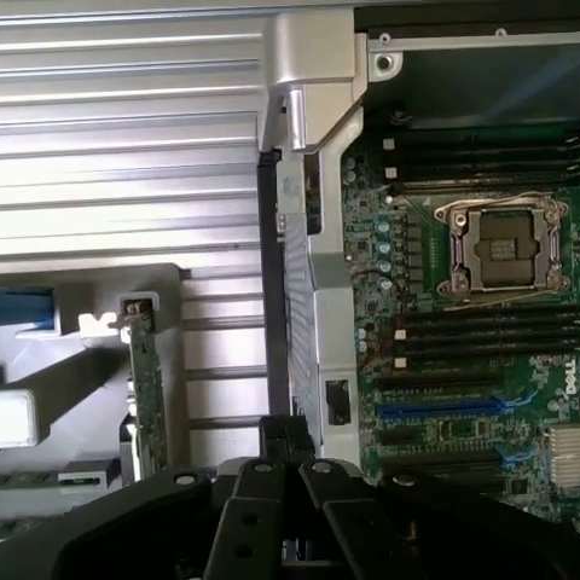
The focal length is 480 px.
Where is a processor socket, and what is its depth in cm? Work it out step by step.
Position in the image: (504, 241)
Opposite edges: (451, 250), (558, 241)
Apparent span = √((558 − 451)² + (250 − 241)²) = 107 px
Actual span ≈ 8.1 cm
Distance from the camera = focal length × actual span / apparent span = 480 × 8.1 / 107 = 36.3 cm
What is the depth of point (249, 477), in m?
0.106
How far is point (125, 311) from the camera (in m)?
0.319
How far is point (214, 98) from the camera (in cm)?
36.8
